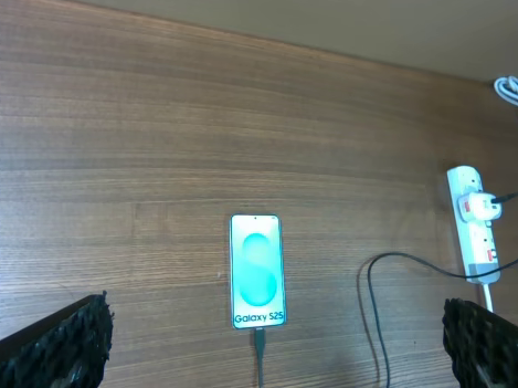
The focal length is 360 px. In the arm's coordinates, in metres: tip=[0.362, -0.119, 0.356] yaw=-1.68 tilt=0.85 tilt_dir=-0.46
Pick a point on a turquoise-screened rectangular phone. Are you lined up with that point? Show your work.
Turquoise-screened rectangular phone: at (257, 295)
Where the gripper would land if lowered straight down: (170, 312)
Offset right in the picture ≈ 0.106 m
Offset up in the picture ≈ 0.022 m
Picture right, in the arm's axes = (cos(yaw), sin(yaw)) = (cos(-1.68), sin(-1.68)) = (-0.109, -0.994)
Picture up, in the arm's axes = (-sin(yaw), cos(yaw)) = (0.994, -0.109)
Move = offset right × picture right + offset up × picture up = 0.106 × (-0.109, -0.994) + 0.022 × (0.994, -0.109) = (0.010, -0.108) m
Target = tip + move = (0.362, -0.119) + (0.010, -0.108) = (0.372, -0.227) m
Distance to move = √(0.010² + (-0.108)²) = 0.108 m
Lined up (within 0.02 m)? 0.108 ≥ 0.02, so no
